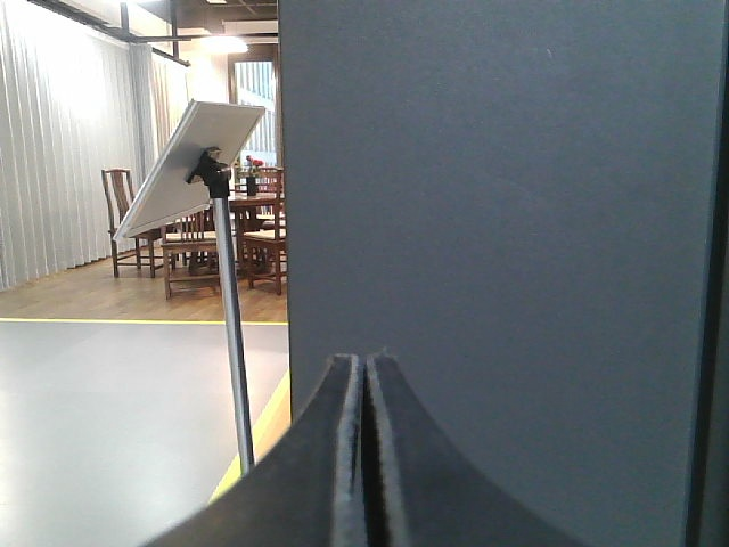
Measured from the camera, the closer of the tilted panel at (187, 166) and pixel (562, 304) is pixel (562, 304).
Of pixel (406, 523) and pixel (603, 291), the camera is farther from pixel (603, 291).
Of pixel (334, 430) and pixel (554, 260), the camera is farther from pixel (554, 260).
Of pixel (329, 121) and pixel (47, 468), the one in front from the camera's view is pixel (329, 121).
The tilted panel at (187, 166) and pixel (406, 523) sit about 78.6cm from each other.
Pixel (47, 468) and pixel (562, 304) are 220.4cm apart.
